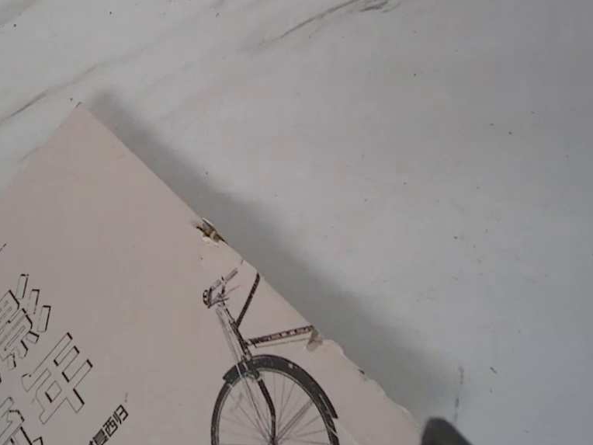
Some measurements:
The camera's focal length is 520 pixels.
Of point 232,22 and point 588,114, which has the smaller depth? Answer in a sentence.
Point 588,114 is nearer.
which is nearer, point 224,410 or point 80,142
Answer in a sentence.
Point 224,410 is closest.
Distance, point 483,167 to point 57,203? Give it in millimetres. Answer in a sentence.
I get 222 millimeters.
